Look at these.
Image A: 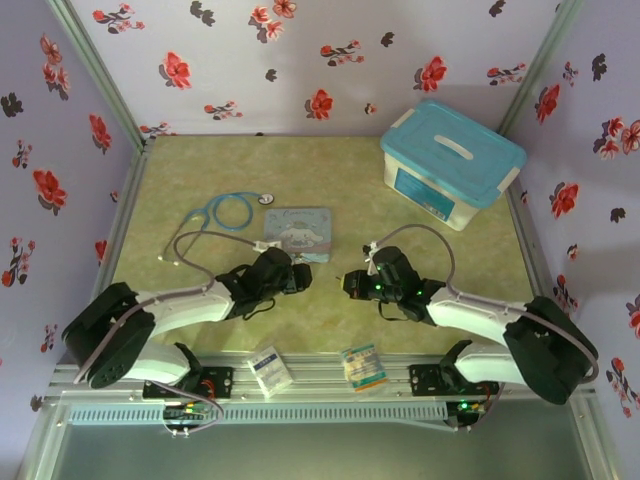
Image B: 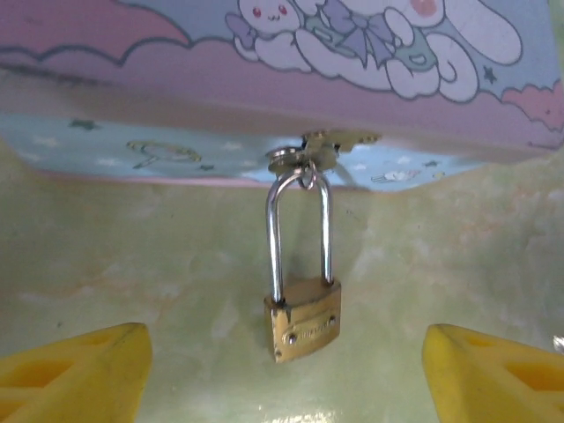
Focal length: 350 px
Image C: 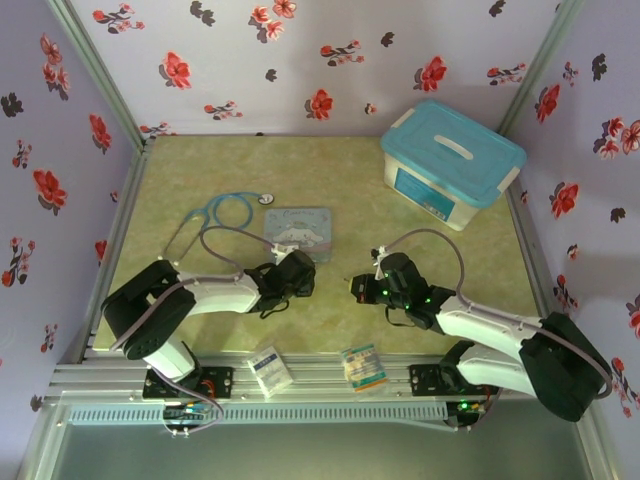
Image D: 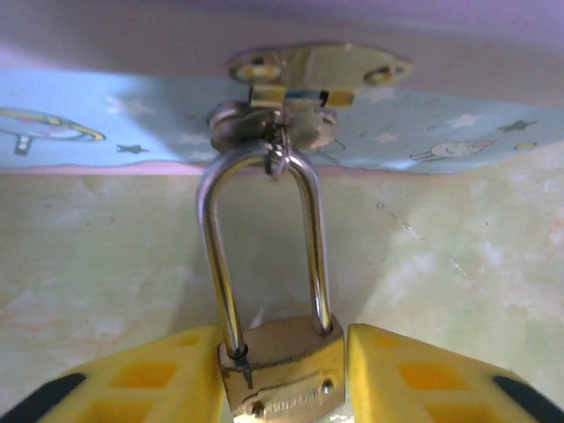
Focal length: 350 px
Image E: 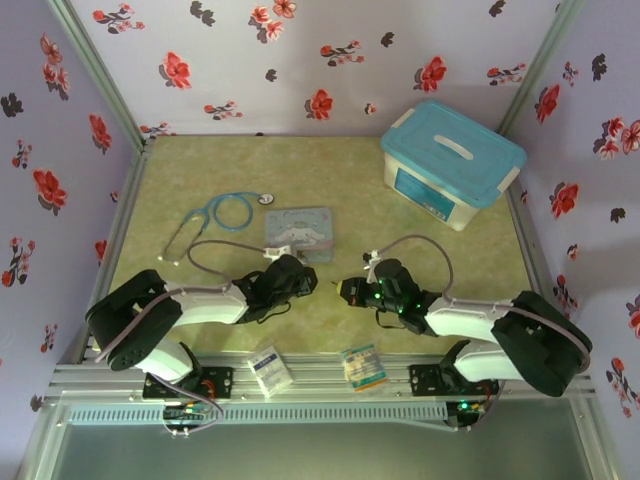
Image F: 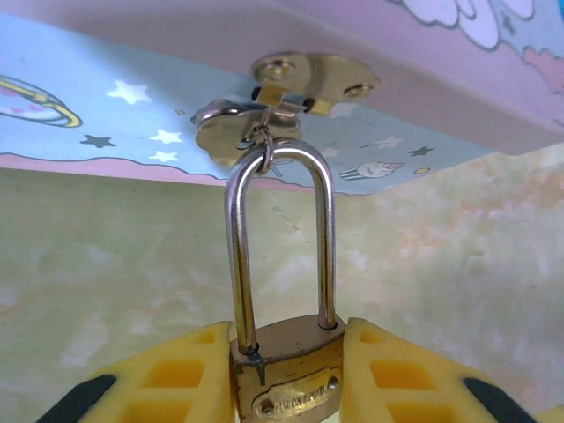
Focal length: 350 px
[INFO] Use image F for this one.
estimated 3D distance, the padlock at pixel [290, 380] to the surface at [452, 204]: 16.5 cm
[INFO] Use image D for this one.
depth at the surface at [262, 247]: 10.1 cm
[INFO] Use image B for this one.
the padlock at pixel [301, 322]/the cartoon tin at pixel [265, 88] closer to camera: the cartoon tin
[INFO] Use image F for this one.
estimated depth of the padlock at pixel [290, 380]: 7.8 cm
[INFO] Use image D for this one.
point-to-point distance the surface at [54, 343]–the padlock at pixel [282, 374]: 5.7 cm
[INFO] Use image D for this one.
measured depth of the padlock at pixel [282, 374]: 7.9 cm
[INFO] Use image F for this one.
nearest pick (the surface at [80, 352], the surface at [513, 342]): the surface at [80, 352]
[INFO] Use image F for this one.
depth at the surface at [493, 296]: 21.5 cm
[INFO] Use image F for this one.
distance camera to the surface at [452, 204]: 20.3 cm
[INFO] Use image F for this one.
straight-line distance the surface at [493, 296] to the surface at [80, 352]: 22.4 cm
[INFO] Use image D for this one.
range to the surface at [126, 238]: 9.2 cm
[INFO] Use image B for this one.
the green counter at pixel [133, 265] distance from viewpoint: 12.3 cm
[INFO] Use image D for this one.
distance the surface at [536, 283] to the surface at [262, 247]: 10.5 cm
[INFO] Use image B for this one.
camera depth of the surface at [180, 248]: 13.0 cm
